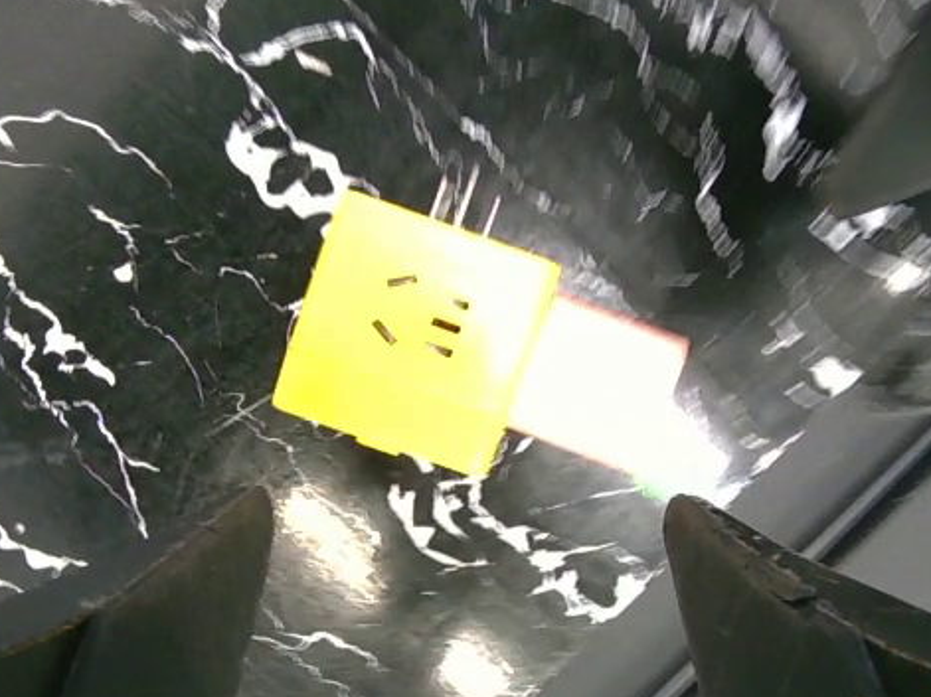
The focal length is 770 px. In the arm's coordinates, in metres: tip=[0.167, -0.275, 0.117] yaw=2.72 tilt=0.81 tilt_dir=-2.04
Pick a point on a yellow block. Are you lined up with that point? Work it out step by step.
Yellow block: pixel (422, 310)
Where the gripper would land, going straight down: (462, 474)
Gap right in the image ≈ -0.010 m
Gap up in the image ≈ 0.042 m
Image right, in the arm's axes = (cos(yaw), sin(yaw)) = (cos(2.72), sin(2.72)) = (-0.912, 0.409)
Image up, in the arm's axes = (-sin(yaw), cos(yaw)) = (-0.409, -0.912)
Move = gap right * image right + gap up * image up = -0.010 * (-0.912, 0.409) + 0.042 * (-0.409, -0.912) = (-0.008, -0.042) m
New position = tip + move = (0.167, -0.275) + (-0.008, -0.042) = (0.159, -0.317) m
Length of the move = sqrt((-0.008)^2 + (-0.042)^2) = 0.043 m
Lined up (within 0.02 m)? 0.043 >= 0.02, so no
